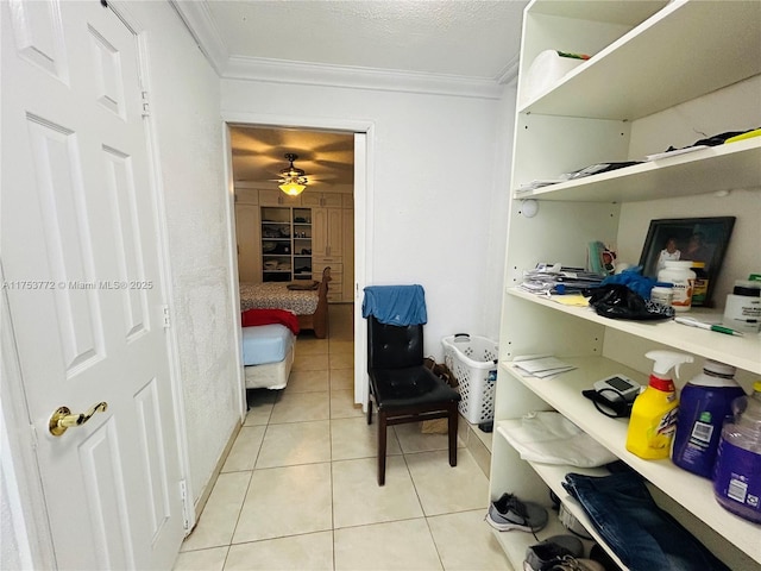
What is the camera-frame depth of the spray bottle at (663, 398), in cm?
74.3
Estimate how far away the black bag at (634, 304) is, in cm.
82.6
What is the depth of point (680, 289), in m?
0.85
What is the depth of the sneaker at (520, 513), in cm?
134.9
